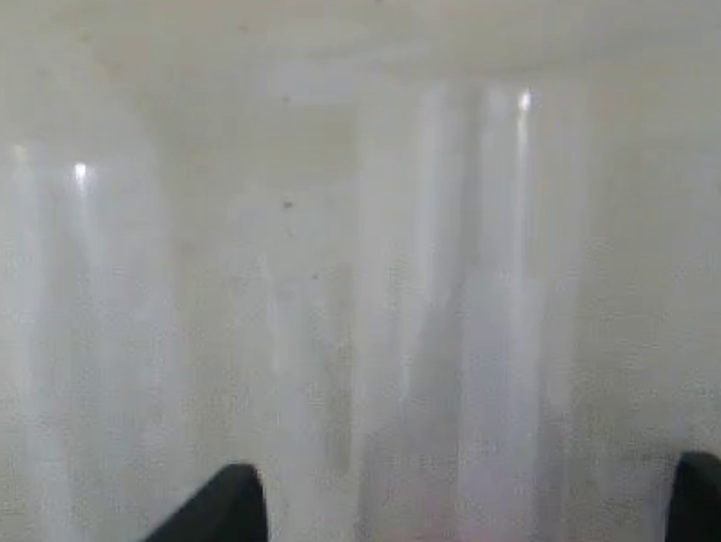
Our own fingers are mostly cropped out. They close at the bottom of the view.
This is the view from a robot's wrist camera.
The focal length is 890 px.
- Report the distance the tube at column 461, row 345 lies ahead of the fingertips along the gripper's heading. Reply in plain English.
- Roughly 1.0 cm ahead of the tips.
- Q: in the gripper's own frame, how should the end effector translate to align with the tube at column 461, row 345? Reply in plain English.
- Move 0.0 cm left and 2.2 cm up to align with the tube at column 461, row 345.
